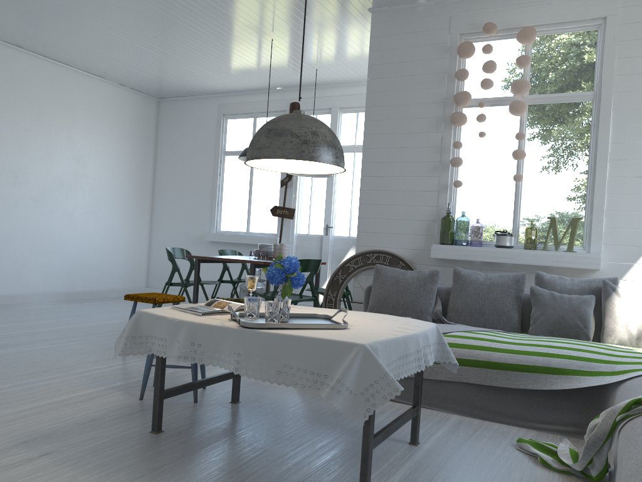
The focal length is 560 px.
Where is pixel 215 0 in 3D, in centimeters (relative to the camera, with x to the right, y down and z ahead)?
(-112, -267, 593)

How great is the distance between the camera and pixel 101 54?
7.99 meters

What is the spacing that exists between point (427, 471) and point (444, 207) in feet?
10.2

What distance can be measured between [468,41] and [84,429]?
4.78 m

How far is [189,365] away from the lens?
16.2 feet

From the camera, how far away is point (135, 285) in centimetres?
1018

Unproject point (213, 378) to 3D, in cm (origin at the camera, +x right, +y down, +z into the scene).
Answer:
(-70, 84, 364)

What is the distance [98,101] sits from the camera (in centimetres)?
920

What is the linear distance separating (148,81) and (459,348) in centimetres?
738

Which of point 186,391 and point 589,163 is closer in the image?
point 186,391

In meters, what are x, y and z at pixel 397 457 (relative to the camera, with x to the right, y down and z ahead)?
(0.42, 1.14, 3.07)

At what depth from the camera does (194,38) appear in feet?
23.3

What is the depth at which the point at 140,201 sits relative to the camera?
33.3 ft

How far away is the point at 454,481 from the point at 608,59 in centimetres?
396

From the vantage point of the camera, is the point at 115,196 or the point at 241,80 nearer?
the point at 241,80

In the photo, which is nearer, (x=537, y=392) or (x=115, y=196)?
(x=537, y=392)

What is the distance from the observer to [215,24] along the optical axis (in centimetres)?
660

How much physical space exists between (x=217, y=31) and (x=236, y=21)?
0.45 m

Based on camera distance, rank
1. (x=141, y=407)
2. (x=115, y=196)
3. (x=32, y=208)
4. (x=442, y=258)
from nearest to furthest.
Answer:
(x=141, y=407)
(x=442, y=258)
(x=32, y=208)
(x=115, y=196)

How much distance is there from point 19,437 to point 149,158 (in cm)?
793

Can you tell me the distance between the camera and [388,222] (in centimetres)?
578

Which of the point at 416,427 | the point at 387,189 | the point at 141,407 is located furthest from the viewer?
the point at 387,189

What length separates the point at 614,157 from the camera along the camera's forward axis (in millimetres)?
4844
